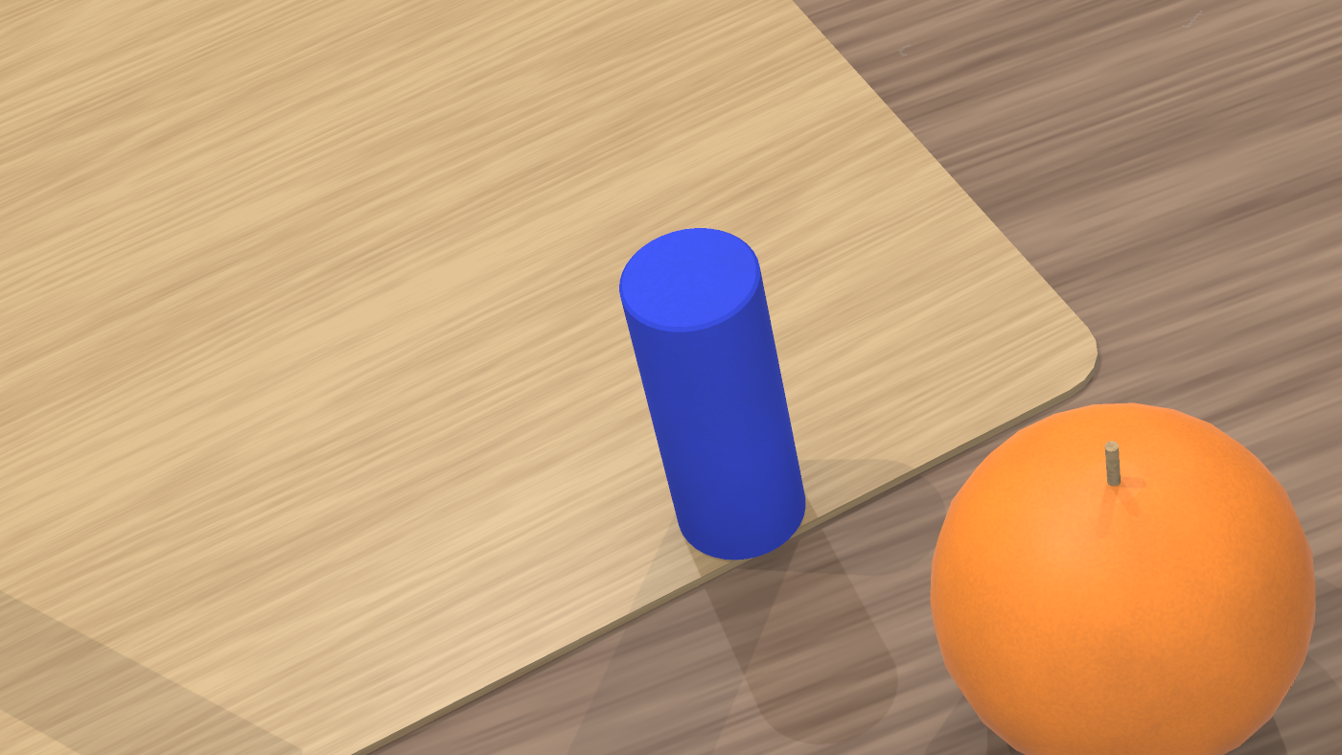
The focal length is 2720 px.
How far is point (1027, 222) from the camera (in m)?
0.652
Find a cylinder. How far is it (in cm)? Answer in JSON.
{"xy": [714, 391], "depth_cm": 55.3}
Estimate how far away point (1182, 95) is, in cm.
67.3
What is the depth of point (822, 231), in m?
0.658
